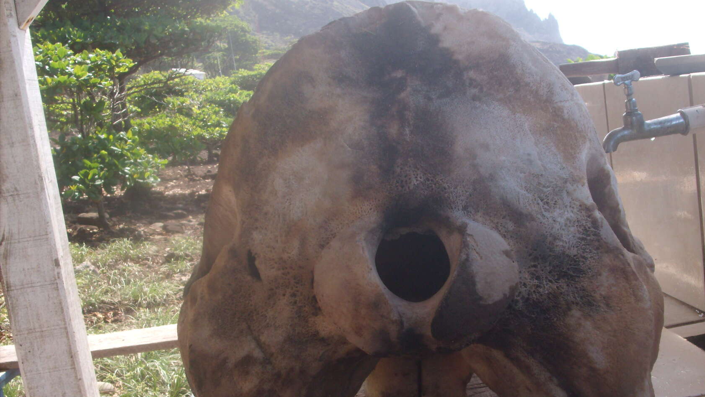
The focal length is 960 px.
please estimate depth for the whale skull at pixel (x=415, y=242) 31 inches
